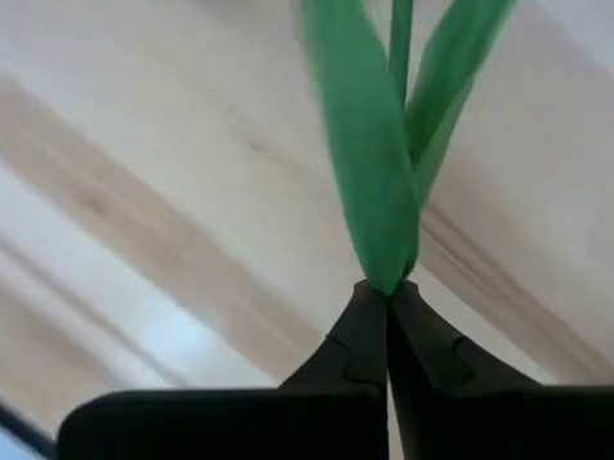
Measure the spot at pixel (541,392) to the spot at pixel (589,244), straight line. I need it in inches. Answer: 5.1
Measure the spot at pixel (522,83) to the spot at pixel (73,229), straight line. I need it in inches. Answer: 7.9
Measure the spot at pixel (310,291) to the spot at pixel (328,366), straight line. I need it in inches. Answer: 4.5
